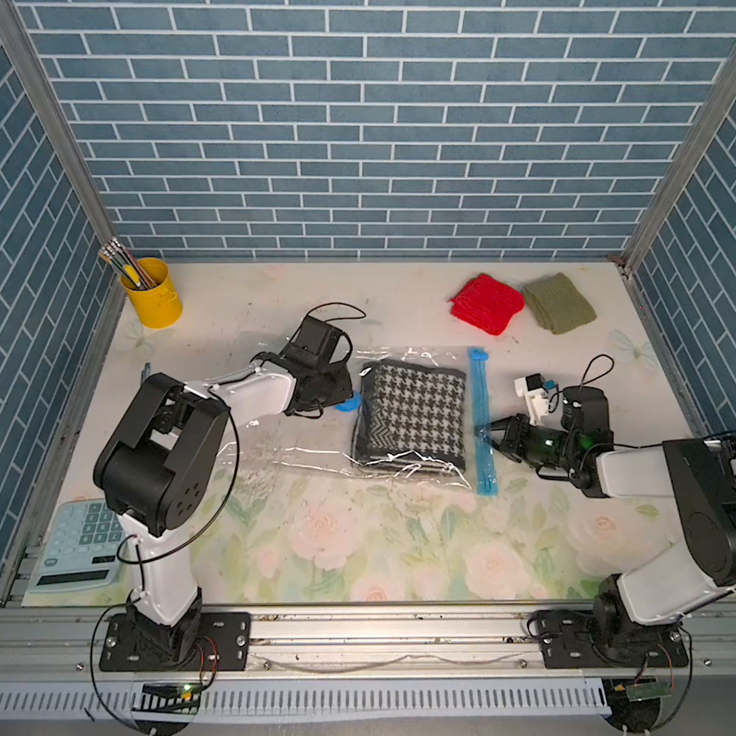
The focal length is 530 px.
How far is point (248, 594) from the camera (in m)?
0.795
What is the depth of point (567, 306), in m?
1.096
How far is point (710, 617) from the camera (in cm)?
78.9
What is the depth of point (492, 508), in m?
0.879
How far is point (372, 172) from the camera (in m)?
1.083
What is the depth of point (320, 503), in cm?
87.8
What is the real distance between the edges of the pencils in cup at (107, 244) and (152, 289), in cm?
11.6
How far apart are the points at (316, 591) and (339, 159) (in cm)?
76.4
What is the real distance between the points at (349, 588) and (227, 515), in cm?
22.5
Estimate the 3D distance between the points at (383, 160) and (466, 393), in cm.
47.8
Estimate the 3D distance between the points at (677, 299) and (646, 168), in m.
0.278
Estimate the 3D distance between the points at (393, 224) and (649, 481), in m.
0.744
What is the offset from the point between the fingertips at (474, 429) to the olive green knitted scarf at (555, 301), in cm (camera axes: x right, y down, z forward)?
20.4, -22.5, 17.0
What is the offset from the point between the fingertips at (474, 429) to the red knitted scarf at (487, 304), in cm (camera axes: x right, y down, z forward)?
6.5, -21.9, 17.0
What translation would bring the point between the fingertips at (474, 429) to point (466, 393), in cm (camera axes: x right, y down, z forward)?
-0.5, -5.4, 4.8
